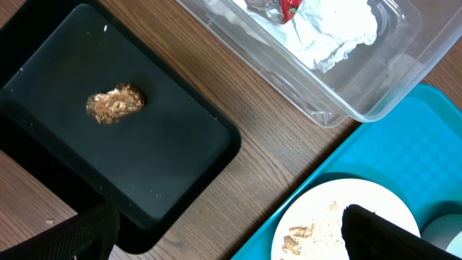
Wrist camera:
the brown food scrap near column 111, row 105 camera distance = 27 centimeters
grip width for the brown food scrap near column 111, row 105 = 3 centimeters
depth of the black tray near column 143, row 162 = 30 centimeters
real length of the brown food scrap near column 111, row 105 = 7 centimeters
